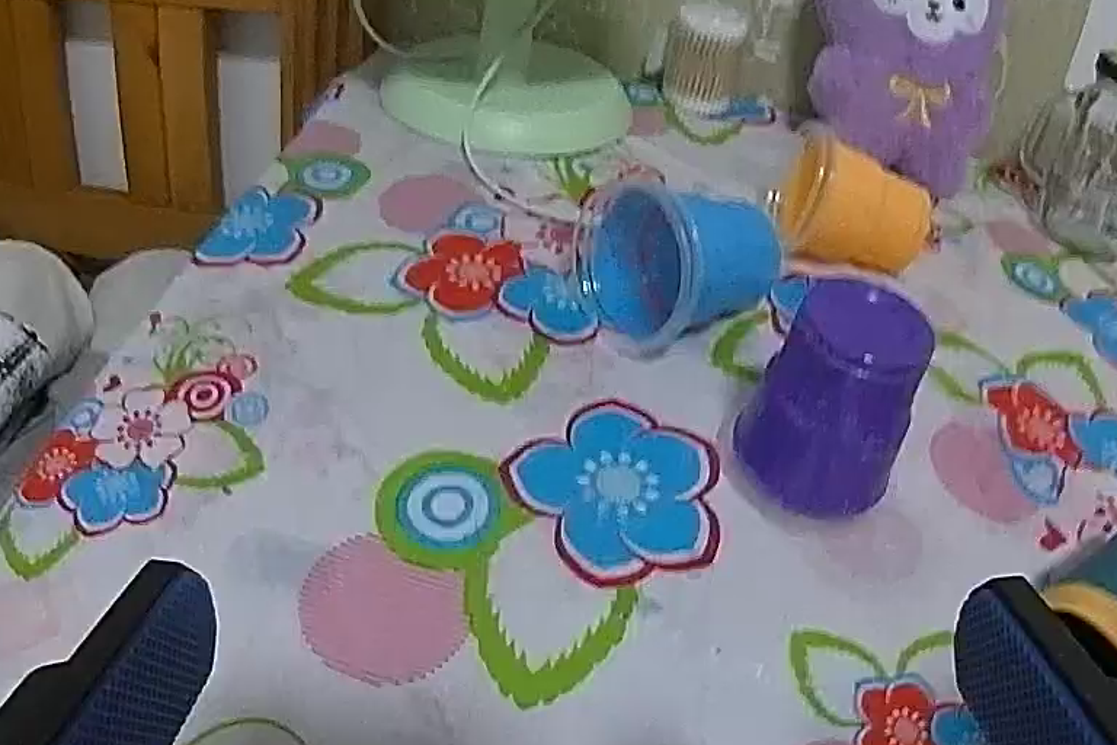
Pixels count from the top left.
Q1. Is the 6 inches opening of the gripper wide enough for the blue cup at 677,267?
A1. yes

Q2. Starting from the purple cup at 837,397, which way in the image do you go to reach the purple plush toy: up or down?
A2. up

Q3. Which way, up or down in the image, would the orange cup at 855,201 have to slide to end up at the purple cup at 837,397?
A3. down

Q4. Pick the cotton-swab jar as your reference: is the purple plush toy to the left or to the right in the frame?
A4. right

